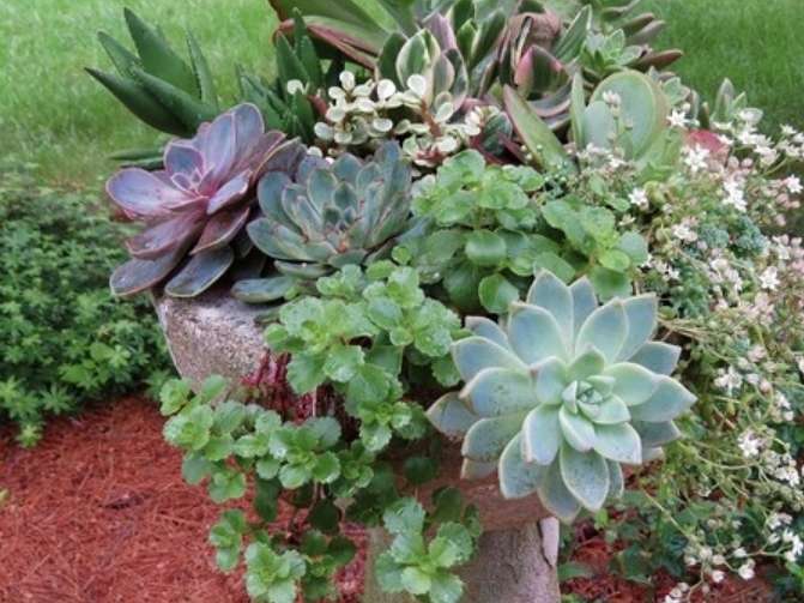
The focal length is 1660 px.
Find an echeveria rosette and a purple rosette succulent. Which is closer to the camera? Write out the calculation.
Echeveria rosette: at (562, 395), depth ≈ 92.7 cm
Purple rosette succulent: at (195, 203), depth ≈ 109.5 cm
Comparison: 92.7 < 109.5
Closer to the camera: echeveria rosette
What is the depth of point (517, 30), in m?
1.22
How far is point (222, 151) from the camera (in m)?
1.12
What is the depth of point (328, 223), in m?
1.06
